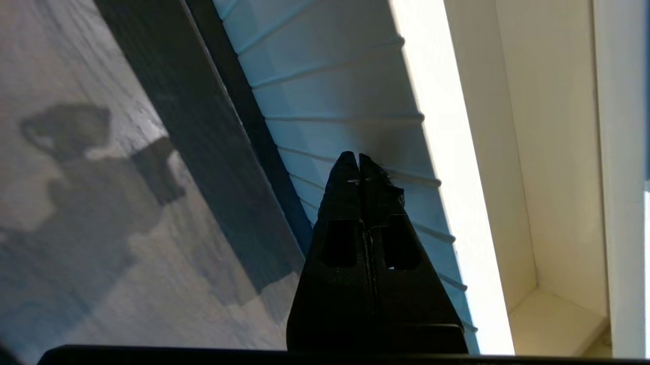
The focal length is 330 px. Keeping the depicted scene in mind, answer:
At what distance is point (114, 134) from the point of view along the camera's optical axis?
393mm

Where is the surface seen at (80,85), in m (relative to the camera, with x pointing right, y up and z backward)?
(-0.284, 0.112, -0.370)

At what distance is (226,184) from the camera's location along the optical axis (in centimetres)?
46.3

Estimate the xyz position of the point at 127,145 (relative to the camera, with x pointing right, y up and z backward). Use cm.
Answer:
(-24.8, 4.8, -40.1)

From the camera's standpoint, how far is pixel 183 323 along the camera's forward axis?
1.562 ft

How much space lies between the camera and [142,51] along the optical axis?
1.283 feet

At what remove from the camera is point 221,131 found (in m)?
0.447

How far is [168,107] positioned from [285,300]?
34.4cm

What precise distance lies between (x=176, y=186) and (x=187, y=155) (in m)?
0.044

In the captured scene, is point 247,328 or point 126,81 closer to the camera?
point 126,81

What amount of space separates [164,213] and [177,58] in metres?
0.202

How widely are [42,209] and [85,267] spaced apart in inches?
3.39

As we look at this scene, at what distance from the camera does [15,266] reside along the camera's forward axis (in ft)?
1.233

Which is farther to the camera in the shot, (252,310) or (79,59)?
(252,310)

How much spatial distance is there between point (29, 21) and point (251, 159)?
0.915ft

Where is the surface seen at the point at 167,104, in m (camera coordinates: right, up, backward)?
(-0.203, 0.101, -0.413)

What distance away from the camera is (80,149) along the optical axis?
0.381 m

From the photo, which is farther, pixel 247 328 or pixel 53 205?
pixel 247 328

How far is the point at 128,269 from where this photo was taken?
42.9cm

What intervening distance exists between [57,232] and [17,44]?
211 mm

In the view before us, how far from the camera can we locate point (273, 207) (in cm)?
50.3
